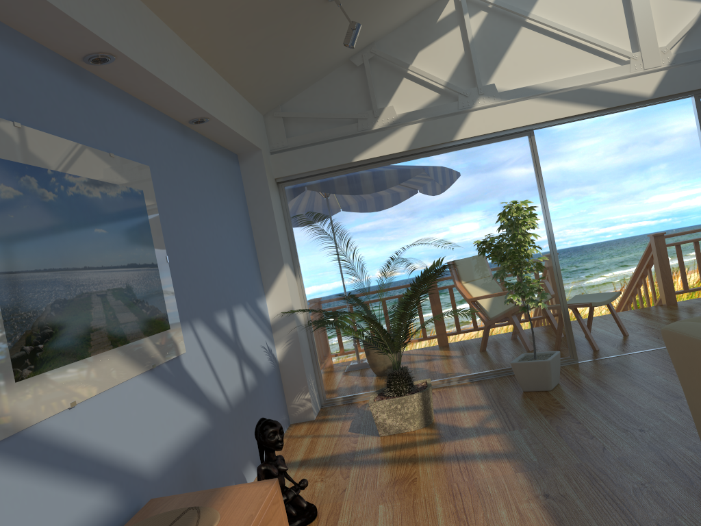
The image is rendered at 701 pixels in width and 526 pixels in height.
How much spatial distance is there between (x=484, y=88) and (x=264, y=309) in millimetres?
2548

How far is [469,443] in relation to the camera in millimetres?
3597

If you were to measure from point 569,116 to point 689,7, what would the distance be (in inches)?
51.0

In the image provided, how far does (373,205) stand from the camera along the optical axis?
520 cm

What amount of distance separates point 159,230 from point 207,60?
1291mm

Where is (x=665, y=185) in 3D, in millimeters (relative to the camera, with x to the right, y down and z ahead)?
(5653, -1381, 10886)

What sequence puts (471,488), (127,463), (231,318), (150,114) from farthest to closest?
(231,318) → (150,114) → (471,488) → (127,463)

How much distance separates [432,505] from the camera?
9.35 feet

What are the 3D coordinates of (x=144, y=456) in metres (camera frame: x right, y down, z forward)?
(-0.81, 0.76, 2.40)

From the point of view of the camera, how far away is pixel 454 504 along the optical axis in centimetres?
281

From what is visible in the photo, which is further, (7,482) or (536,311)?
(536,311)

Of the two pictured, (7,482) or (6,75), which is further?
(6,75)

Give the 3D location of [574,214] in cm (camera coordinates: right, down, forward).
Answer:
(418, -90, 1136)

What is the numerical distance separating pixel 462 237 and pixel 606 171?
23.9ft

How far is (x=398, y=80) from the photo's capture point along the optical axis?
513 centimetres

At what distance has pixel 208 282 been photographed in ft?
11.7

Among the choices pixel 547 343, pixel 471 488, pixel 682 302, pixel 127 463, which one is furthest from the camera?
pixel 682 302

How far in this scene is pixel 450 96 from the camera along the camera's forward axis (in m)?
5.09

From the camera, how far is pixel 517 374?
14.6ft

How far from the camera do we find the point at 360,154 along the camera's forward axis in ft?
16.6

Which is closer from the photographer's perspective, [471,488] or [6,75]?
[6,75]

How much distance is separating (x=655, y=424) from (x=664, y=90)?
2863 millimetres

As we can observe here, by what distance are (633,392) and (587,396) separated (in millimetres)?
283
